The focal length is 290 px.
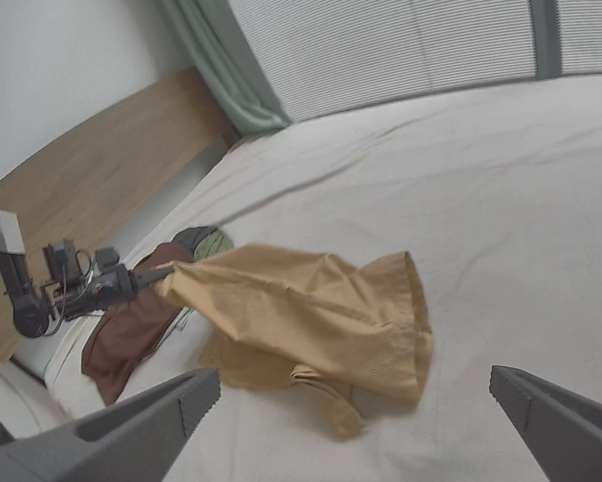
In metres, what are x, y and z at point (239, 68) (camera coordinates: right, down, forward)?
(-0.322, -0.829, 1.294)

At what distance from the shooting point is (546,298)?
1.020ft

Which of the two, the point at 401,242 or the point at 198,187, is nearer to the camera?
the point at 401,242

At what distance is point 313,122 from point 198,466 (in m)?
1.360

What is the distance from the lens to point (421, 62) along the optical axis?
3.554 feet

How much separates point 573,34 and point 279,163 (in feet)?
4.345

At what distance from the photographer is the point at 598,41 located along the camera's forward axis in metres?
0.629

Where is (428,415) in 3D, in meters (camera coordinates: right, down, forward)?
(0.144, 0.211, 0.295)

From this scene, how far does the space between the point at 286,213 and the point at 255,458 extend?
0.571 metres

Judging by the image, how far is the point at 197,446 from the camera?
39.6 centimetres

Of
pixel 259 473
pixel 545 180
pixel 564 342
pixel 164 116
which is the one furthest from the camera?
pixel 164 116

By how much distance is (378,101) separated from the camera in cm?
127.1

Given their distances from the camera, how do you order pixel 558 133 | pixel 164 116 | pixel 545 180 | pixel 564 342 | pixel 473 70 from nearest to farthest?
1. pixel 564 342
2. pixel 545 180
3. pixel 558 133
4. pixel 473 70
5. pixel 164 116

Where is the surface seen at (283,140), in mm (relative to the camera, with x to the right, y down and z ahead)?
(-87, -459, 1306)

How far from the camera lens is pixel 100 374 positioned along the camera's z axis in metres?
0.589

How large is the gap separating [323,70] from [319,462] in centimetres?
144.5

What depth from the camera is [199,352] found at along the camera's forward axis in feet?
1.780

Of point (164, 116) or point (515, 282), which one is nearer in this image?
point (515, 282)

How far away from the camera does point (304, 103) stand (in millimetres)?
1408

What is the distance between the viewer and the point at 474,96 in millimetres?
907

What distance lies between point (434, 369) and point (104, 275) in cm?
50.9

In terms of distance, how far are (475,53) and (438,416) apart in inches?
53.63

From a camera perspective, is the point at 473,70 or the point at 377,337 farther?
the point at 473,70
